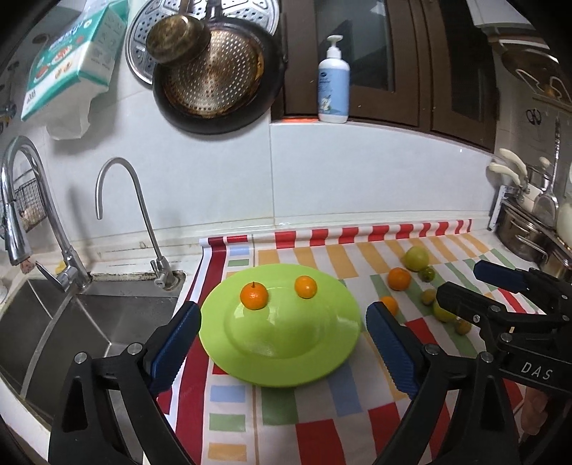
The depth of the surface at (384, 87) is 375 mm.
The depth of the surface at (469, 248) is 424 mm.
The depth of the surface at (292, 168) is 397 mm.
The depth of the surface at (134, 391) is 45 mm.
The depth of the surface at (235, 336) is 267 mm.
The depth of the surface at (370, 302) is 320 mm.
